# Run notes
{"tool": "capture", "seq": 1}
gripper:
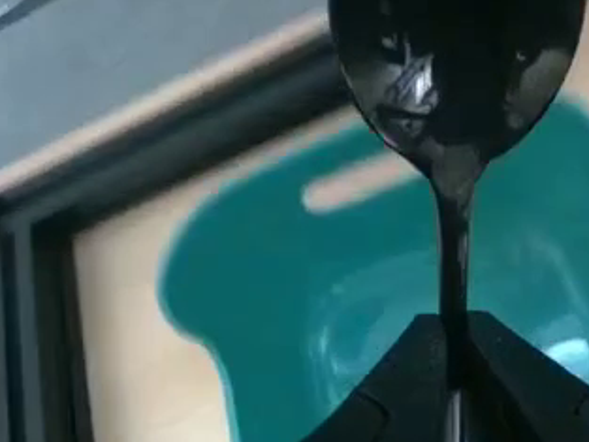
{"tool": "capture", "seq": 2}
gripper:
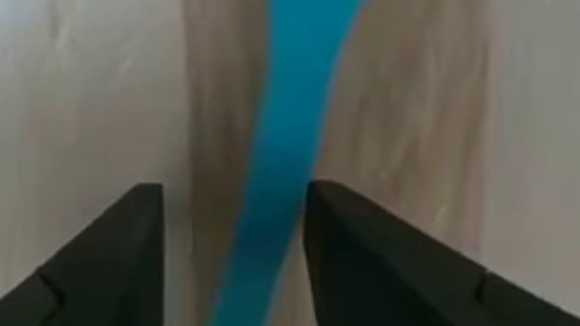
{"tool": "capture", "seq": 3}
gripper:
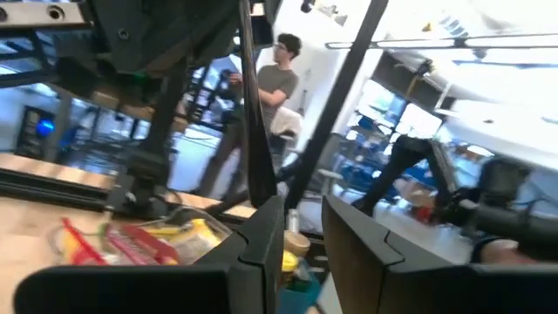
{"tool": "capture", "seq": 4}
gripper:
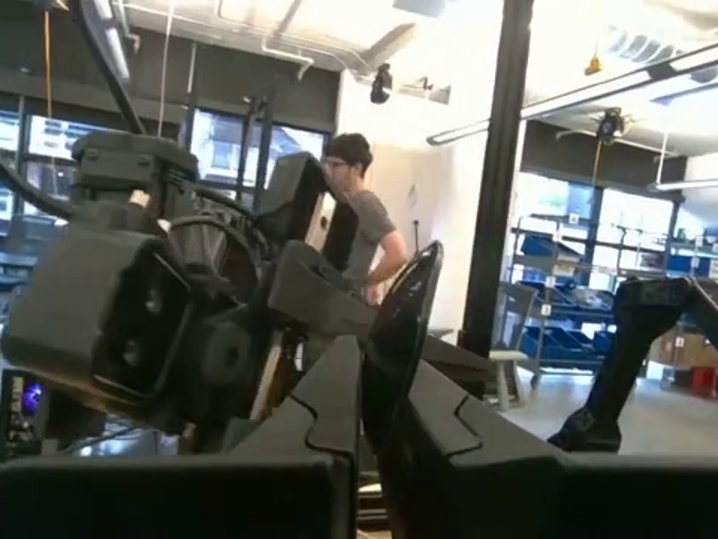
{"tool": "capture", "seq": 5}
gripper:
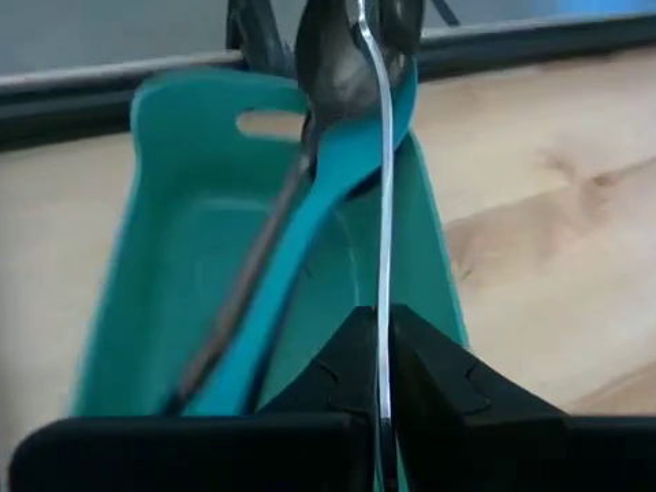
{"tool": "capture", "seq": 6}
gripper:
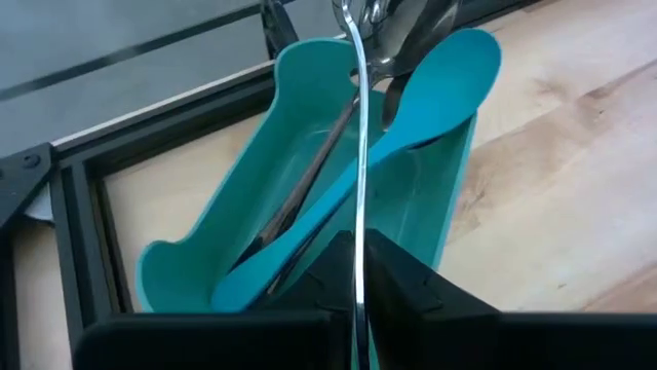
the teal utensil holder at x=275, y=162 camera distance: 0.193m.
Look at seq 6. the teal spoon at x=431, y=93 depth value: 0.152m.
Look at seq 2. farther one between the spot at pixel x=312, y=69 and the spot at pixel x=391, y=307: The spot at pixel x=312, y=69.
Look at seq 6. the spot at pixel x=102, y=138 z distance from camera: 0.203m.
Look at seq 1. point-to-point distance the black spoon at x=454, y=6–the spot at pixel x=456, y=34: 0.004m.
